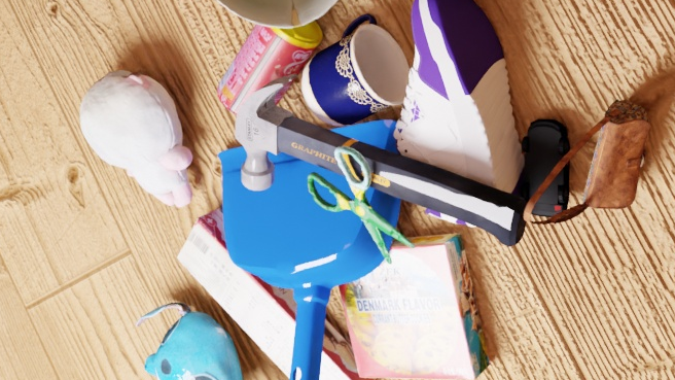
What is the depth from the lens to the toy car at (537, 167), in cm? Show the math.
Edge pixels: (546, 118), (543, 217)
Physical size across the view ≈ 9.2 cm
Apparent size = √((546 - 543)² + (217 - 118)²) = 99 px
Focal length ≈ 940 px
Distance from the camera = focal length × physical size / apparent size = 940 × 9.2 / 99 = 87.4 cm
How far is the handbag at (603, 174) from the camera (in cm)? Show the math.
Edge pixels: (642, 107), (534, 222)
Physical size across the view ≈ 13.0 cm
Apparent size = √((642 - 534)² + (222 - 107)²) = 158 px
Distance from the camera = focal length × physical size / apparent size = 940 × 13.0 / 158 = 77.3 cm
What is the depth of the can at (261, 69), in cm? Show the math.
Edge pixels: (217, 91), (318, 24)
Physical size across the view ≈ 12.9 cm
Apparent size = √((318 - 217)² + (91 - 24)²) = 121 px
Distance from the camera = focal length × physical size / apparent size = 940 × 12.9 / 121 = 100.2 cm
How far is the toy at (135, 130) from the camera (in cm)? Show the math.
Edge pixels: (79, 107), (191, 189)
Physical size across the view ≈ 16.3 cm
Apparent size = √((191 - 79)² + (189 - 107)²) = 139 px
Distance from the camera = focal length × physical size / apparent size = 940 × 16.3 / 139 = 110.2 cm
